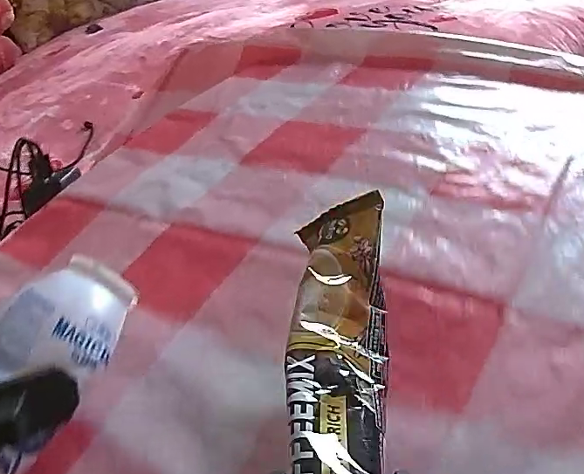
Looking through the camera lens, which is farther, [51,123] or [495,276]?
[51,123]

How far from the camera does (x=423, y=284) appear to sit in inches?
7.94

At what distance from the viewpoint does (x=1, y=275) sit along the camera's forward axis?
27.8 centimetres

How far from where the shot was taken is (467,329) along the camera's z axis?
180mm

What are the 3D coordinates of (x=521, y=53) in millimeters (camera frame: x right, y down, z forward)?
(160, -142, 353)

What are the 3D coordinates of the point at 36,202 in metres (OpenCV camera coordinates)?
(-0.200, -0.036, 0.391)

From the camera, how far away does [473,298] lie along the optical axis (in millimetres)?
191

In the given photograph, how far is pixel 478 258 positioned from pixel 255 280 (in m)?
0.092

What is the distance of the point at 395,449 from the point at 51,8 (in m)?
2.001

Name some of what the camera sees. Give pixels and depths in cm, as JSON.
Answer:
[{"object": "bottle", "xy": [54, 326], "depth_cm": 16.6}]

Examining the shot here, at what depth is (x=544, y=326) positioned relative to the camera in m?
0.173

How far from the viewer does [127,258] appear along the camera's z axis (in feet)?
0.847

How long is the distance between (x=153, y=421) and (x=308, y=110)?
23.2 centimetres

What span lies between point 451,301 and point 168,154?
21.6 cm

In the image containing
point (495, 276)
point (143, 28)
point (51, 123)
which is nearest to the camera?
point (495, 276)

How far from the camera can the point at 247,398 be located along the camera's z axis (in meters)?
0.176

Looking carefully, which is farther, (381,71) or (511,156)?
(381,71)

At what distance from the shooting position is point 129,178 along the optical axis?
325 millimetres
